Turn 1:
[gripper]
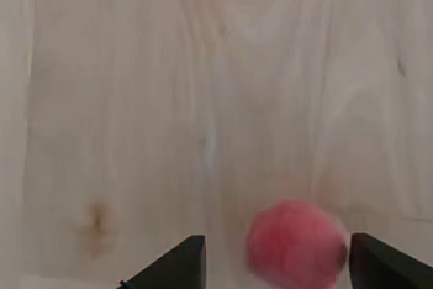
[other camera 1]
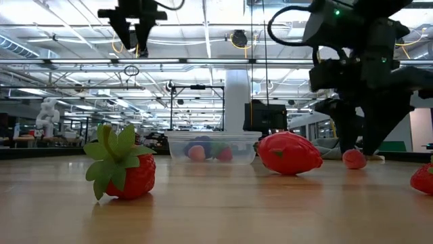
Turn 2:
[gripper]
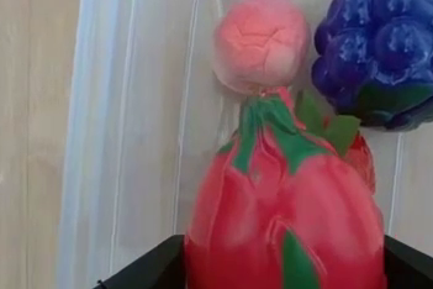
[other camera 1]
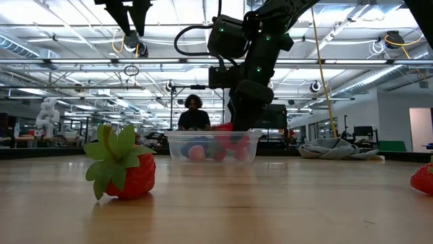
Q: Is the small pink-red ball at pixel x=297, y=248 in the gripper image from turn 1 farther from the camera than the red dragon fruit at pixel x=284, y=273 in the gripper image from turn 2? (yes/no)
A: Yes
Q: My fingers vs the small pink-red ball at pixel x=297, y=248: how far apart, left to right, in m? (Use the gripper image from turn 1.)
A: Right: 0.007 m
